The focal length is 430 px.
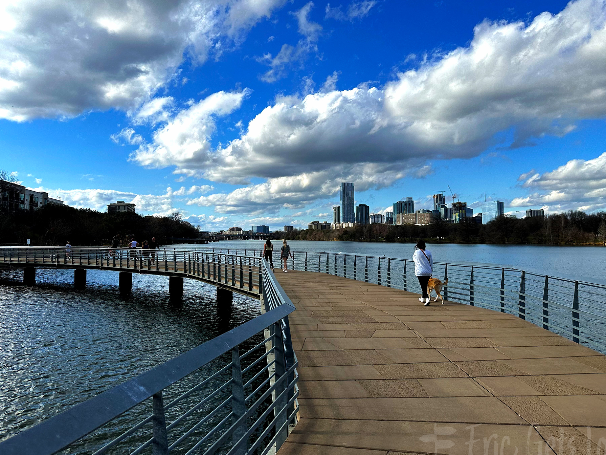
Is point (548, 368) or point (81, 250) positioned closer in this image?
point (548, 368)

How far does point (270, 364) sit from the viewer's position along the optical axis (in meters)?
5.18

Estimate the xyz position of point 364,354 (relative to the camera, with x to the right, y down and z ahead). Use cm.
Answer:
(93, 192, 649)

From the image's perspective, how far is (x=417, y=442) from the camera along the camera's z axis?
372cm

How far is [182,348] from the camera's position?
1564cm

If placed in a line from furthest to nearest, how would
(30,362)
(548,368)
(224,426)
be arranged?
(30,362), (224,426), (548,368)

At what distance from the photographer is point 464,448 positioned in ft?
11.9

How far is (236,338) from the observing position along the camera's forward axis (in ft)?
8.75

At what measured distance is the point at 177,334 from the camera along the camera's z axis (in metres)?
18.2

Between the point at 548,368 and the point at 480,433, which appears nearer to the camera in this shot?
the point at 480,433

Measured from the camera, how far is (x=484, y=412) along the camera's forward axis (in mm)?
4390

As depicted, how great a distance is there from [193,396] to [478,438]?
27.2ft

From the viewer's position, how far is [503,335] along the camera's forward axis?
25.8ft

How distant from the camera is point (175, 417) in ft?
31.2

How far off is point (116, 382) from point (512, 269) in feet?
34.4

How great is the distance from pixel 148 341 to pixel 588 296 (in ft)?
79.6

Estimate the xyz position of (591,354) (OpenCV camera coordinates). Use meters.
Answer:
(4.34, 1.92, 6.53)

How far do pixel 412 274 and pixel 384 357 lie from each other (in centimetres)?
2910

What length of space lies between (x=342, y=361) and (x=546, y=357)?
3.06 m

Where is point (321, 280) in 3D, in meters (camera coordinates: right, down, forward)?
(0.78, 2.26, 18.15)

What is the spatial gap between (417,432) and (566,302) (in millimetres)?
23335

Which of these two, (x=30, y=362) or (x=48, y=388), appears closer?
(x=48, y=388)

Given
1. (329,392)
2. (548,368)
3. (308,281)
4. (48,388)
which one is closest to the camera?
(329,392)
